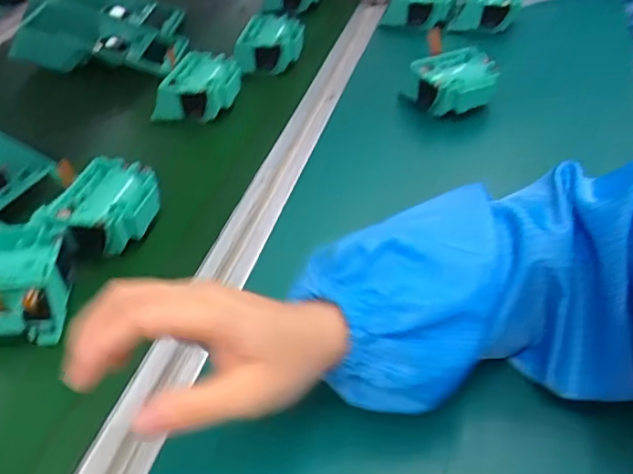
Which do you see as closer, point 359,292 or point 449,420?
point 359,292

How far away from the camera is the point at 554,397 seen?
1.135ft

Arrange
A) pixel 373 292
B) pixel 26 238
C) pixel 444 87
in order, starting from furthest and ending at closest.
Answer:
pixel 444 87 > pixel 26 238 > pixel 373 292

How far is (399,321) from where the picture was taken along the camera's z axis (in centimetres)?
30.2

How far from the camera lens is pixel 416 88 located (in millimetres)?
595

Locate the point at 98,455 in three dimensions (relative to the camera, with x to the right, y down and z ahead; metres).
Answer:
(-0.120, 0.121, 0.326)

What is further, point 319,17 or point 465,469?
point 319,17

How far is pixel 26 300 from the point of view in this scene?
38.6 centimetres

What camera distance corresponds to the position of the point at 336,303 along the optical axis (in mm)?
308

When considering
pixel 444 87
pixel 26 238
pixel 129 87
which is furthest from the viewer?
pixel 129 87

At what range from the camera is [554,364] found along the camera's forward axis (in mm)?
343

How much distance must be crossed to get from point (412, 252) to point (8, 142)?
0.381 meters

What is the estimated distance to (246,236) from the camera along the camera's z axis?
1.540 feet

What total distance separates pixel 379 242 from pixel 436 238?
0.034 meters

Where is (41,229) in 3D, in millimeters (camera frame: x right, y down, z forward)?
(-197, -6, 423)

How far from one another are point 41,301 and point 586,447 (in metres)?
0.348

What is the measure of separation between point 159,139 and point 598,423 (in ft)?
1.518

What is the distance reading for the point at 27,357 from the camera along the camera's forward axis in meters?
0.388

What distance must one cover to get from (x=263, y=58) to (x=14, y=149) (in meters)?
0.271

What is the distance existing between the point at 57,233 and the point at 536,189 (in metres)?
0.333

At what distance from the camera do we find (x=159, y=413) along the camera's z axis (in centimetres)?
24.8

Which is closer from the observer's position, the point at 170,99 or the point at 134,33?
the point at 170,99

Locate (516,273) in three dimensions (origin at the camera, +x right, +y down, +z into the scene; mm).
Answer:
(110, 20, 324)
